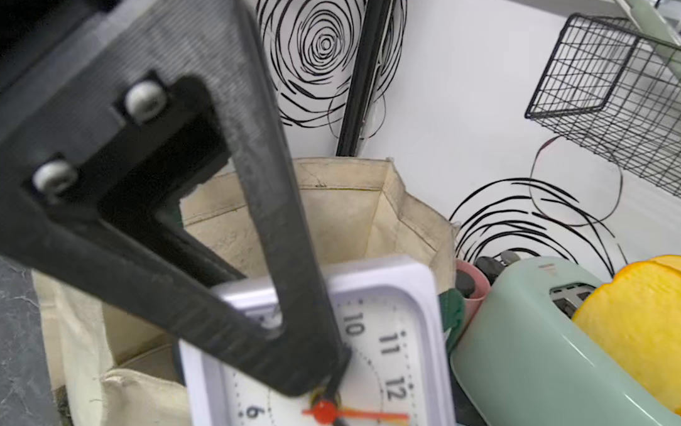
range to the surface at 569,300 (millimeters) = 447
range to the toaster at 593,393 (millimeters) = 372
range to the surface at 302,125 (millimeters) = 830
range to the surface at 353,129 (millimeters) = 889
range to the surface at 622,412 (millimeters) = 354
